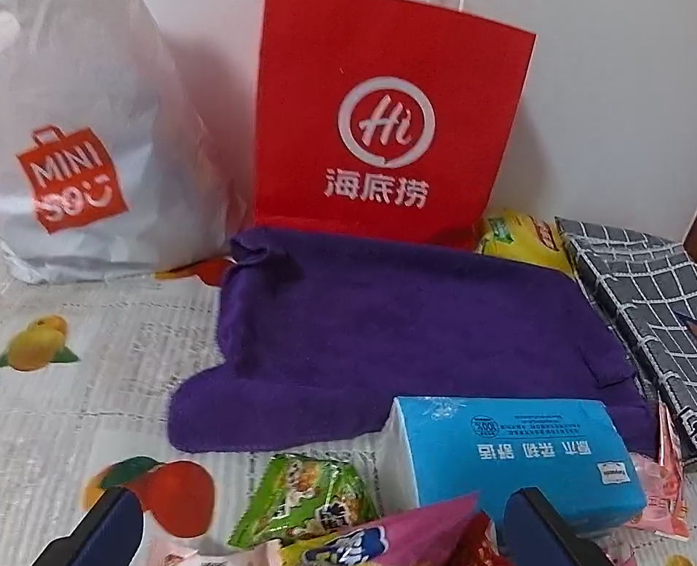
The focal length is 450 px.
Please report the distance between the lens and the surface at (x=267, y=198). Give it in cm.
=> About 41.4 cm.
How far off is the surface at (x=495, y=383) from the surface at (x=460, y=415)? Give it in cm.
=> About 12.2 cm.
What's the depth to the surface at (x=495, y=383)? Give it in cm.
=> About 34.2 cm.
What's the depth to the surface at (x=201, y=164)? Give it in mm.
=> About 381 mm.
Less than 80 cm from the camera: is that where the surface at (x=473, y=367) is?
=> Yes.
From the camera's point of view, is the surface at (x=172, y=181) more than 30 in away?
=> No.
